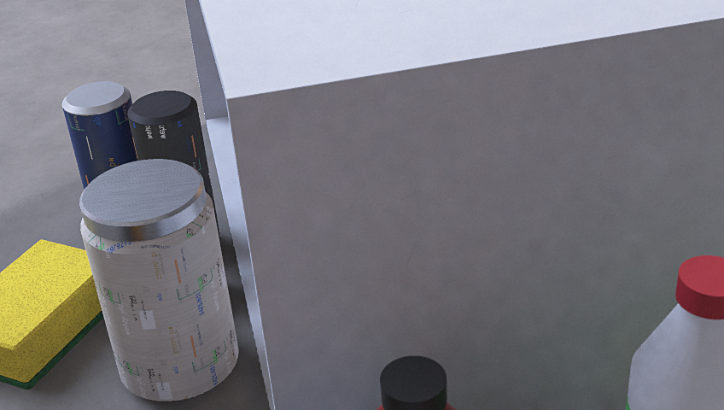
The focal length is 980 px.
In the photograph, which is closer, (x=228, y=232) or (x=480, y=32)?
(x=480, y=32)

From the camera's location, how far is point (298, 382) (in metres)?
0.539

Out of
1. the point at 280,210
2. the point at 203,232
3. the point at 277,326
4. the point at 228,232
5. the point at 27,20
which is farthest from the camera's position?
the point at 27,20

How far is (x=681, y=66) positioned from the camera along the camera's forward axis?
0.488 meters

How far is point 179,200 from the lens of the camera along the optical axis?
60.2 cm

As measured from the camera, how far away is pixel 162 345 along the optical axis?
0.632m

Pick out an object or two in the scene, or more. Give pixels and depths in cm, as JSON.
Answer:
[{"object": "sponge", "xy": [44, 310], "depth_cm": 69.5}, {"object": "jar", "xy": [160, 278], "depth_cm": 60.4}]

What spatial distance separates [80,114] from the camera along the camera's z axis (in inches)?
29.53

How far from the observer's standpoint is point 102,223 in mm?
589

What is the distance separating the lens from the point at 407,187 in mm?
488

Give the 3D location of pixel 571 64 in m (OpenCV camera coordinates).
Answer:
(0.101, -0.068, 0.473)

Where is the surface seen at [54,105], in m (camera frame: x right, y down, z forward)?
(-0.334, -0.108, 1.061)

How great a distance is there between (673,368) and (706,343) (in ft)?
0.064

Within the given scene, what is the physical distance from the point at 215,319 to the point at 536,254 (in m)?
0.229

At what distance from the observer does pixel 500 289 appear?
53.8 centimetres

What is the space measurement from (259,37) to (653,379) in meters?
0.254

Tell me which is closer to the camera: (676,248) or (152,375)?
(676,248)

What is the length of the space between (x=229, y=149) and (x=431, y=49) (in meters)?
0.493
